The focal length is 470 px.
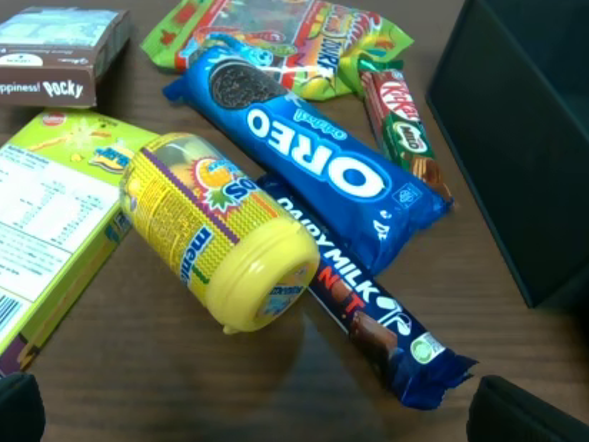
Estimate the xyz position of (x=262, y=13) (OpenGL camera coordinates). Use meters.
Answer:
(-0.026, 0.161, -0.364)

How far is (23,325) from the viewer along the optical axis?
18.0cm

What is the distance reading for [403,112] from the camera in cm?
30.6

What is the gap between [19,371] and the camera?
188 mm

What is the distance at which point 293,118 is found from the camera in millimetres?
259

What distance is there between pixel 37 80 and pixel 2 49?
33 millimetres

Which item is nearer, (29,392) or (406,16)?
(29,392)

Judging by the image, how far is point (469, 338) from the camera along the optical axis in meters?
0.235

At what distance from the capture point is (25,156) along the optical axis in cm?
23.4

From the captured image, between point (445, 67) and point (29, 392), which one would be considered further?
point (445, 67)

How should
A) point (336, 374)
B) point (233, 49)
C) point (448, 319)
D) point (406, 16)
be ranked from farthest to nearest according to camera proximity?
point (406, 16), point (233, 49), point (448, 319), point (336, 374)

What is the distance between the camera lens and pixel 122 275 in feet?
0.749

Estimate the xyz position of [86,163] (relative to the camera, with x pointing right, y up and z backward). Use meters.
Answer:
(-0.110, 0.030, -0.238)

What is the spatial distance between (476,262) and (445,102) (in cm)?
12.5

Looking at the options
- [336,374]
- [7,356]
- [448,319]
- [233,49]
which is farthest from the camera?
[233,49]

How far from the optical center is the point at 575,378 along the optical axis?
229mm

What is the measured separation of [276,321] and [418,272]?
8.3 centimetres

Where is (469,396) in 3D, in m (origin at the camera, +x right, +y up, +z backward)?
(0.079, -0.080, -0.215)

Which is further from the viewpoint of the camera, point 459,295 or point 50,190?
point 459,295

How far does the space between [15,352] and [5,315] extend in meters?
0.016

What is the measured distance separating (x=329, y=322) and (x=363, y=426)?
0.050 meters

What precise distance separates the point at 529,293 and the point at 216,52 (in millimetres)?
227

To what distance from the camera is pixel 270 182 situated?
26.0cm
